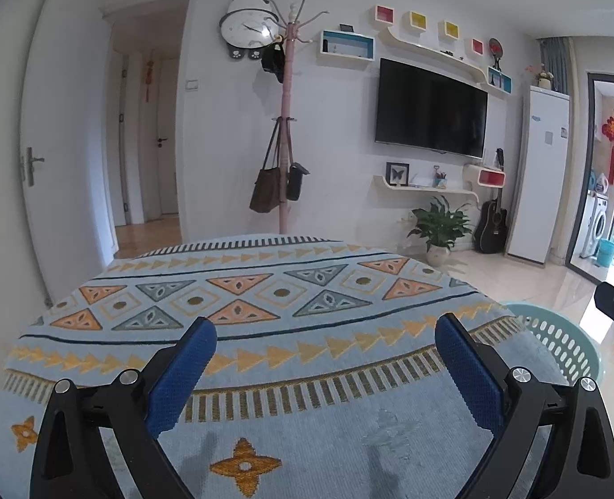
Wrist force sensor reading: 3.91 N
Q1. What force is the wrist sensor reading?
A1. 3.91 N

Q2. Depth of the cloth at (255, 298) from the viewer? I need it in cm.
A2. 30.1 cm

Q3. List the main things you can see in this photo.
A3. patterned tablecloth, gripper fingers, TV, coat rack, bags, plant, guitar, shelves, basket, door

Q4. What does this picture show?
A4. It shows a gripper's view over a patterned blue cloth towards a living room with a TV on the wall.

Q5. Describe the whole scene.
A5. A surface covered with a light blue cloth with geometric patterns fills the foreground, with black and blue gripper fingers on either side. Behind it is a white-walled room with a wall-mounted TV, small colourful shelves, a pink coat rack holding bags, a potted plant and a guitar. An open doorway is on the left, and a tall white cabinet or appliance stands on the right.

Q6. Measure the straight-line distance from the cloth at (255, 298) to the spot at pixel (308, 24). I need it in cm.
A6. 189.7 cm

